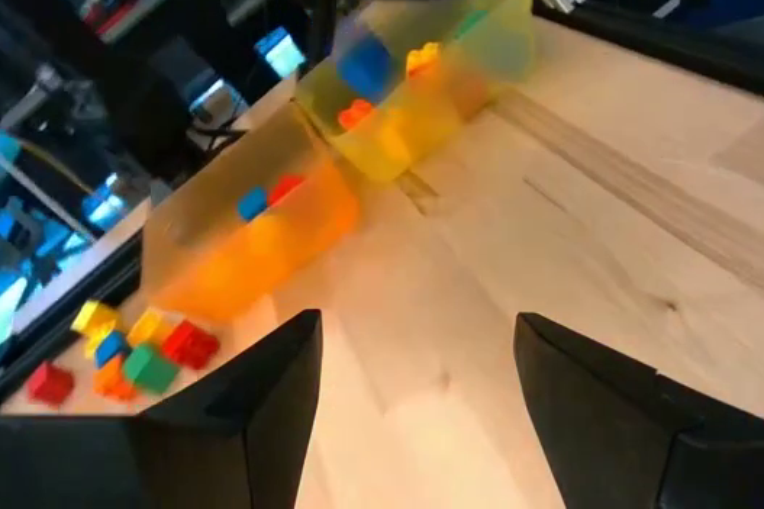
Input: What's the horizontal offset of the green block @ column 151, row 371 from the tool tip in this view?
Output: Left: 188 millimeters
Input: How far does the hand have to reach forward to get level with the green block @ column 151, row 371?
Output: 234 millimeters
